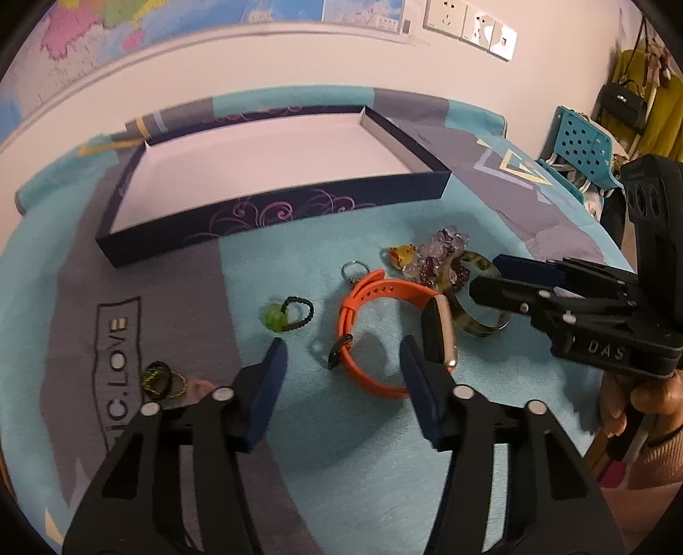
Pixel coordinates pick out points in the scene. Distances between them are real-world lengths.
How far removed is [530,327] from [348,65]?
425 millimetres

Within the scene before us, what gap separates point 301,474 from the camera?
0.09 m

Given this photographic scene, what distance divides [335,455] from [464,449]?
72mm

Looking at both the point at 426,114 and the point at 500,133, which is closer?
the point at 426,114

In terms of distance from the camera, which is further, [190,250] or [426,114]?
[426,114]

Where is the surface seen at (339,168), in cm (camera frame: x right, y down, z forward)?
(-0.3, -10.5, 24.2)

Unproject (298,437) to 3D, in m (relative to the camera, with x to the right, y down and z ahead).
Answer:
(-0.021, 0.076, 0.105)

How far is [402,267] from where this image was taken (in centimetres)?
16.8

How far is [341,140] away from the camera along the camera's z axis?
0.927 feet

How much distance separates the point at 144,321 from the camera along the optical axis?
0.13 m

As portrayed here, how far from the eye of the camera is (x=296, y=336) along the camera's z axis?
137mm

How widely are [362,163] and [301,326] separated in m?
0.19

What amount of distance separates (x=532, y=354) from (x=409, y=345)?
11.0 cm

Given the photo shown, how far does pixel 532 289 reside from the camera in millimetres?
114

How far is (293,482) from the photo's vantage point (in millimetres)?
90

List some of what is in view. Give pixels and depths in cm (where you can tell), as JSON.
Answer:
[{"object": "yellow charm", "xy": [404, 255], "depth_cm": 16.9}, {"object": "gold rectangular case", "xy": [446, 331], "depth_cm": 12.2}, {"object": "small silver ring", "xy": [354, 270]}]

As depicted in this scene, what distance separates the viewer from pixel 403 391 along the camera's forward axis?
0.11m

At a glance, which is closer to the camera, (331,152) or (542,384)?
(542,384)
